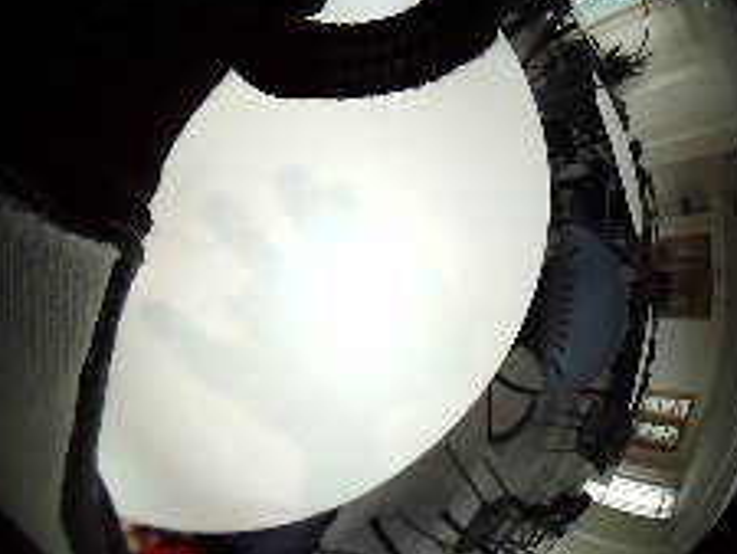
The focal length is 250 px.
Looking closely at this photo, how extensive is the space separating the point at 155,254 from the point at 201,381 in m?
0.102

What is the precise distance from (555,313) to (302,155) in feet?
2.948

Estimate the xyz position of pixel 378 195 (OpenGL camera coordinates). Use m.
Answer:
(0.010, 0.075, -0.219)

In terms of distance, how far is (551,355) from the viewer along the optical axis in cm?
72.6

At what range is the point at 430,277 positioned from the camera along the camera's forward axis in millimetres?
248

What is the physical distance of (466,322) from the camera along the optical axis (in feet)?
0.899

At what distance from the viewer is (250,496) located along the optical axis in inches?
6.02

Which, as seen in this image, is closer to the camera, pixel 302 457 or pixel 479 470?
pixel 302 457

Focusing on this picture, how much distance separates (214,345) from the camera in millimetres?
158

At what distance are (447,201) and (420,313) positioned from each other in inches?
4.80

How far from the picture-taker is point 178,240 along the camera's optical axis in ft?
0.480

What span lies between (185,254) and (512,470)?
144.02 inches

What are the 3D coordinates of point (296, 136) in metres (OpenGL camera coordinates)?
(-0.056, 0.115, -0.178)

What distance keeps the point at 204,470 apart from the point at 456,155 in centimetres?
40.0

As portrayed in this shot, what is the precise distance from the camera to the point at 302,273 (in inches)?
7.52

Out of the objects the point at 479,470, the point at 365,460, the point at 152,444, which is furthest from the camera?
the point at 479,470

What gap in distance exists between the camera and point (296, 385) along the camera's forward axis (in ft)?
0.601

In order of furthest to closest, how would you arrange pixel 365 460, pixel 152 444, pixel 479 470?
1. pixel 479 470
2. pixel 365 460
3. pixel 152 444

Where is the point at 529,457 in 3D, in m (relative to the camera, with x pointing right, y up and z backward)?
(1.970, -2.122, -2.200)

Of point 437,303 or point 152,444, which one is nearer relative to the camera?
point 152,444

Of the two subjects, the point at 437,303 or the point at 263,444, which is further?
the point at 437,303

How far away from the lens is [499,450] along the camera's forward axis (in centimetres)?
50.2

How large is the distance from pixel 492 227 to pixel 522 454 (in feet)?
11.099
